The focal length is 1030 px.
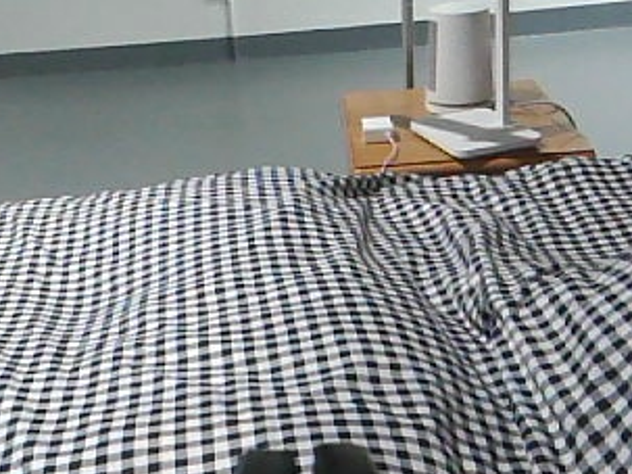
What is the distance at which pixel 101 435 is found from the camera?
849 mm

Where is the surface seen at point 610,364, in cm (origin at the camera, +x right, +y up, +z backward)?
(24.7, -10.7, -86.6)

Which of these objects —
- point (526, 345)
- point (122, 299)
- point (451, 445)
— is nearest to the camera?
point (451, 445)

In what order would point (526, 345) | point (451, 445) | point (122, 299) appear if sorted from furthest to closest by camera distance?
point (122, 299)
point (526, 345)
point (451, 445)

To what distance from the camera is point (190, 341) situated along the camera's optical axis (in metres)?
0.987

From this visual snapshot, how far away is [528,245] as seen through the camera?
125.5 cm

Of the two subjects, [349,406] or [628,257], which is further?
[628,257]

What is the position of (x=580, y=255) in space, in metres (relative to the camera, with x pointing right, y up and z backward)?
(0.312, -0.023, -1.216)

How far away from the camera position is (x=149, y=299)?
1.102 meters

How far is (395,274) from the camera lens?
114.0 centimetres

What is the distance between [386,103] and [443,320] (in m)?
1.011

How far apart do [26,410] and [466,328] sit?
0.444 m

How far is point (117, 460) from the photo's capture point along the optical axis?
808 millimetres

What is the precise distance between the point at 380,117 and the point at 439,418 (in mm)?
1100

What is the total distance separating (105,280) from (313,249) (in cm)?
24.2

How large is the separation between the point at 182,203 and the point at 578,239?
50.3 centimetres

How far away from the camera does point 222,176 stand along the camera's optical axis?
1441 mm

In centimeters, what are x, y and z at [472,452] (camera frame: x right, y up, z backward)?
(12.9, -17.7, -84.4)

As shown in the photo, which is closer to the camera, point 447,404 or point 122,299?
point 447,404

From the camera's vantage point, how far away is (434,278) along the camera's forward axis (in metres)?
1.185

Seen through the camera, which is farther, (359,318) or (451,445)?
(359,318)

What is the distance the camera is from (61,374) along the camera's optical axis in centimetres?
96.9

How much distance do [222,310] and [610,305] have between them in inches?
14.75
